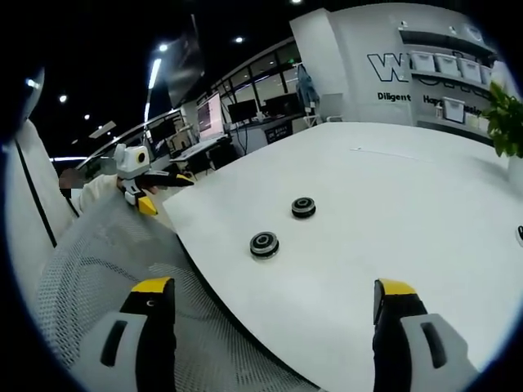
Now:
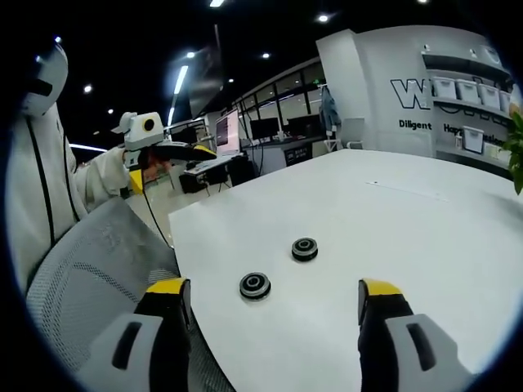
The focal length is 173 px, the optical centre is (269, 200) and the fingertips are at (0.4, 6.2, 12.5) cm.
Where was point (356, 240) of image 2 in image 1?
[349, 197]
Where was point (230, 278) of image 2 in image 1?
[238, 241]
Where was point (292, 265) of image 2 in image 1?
[293, 222]
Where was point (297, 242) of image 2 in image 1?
[295, 201]
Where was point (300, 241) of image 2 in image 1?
[298, 200]
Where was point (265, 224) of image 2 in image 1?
[261, 193]
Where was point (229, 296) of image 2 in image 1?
[240, 257]
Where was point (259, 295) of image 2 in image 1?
[268, 252]
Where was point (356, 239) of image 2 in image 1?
[349, 196]
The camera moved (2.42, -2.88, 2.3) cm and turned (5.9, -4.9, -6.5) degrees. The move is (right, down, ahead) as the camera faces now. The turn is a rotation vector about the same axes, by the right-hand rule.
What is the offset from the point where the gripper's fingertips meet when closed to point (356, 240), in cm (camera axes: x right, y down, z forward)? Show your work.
Same point in image 1: (349, 197)
Lens distortion: too large to triangulate
Depth ~ 27.7 cm
Right of the camera ~ 15.7 cm
Down from the camera ~ 7.2 cm
Offset = (right, down, depth) - fingertips = (15.7, 7.2, 27.7) - (0.4, 6.2, 12.5) = (15.3, 1.0, 15.2) cm
If I closed now, would that point be between the fingertips? no
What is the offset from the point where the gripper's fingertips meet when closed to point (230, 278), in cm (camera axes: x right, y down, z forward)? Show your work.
Same point in image 1: (238, 241)
Lens distortion: too large to triangulate
Depth ~ 25.5 cm
Right of the camera ~ -6.2 cm
Down from the camera ~ 12.7 cm
Offset = (right, down, depth) - fingertips = (-6.2, 12.7, 25.5) - (0.4, 6.2, 12.5) = (-6.6, 6.5, 13.0) cm
If I closed now, would that point be between the fingertips? no
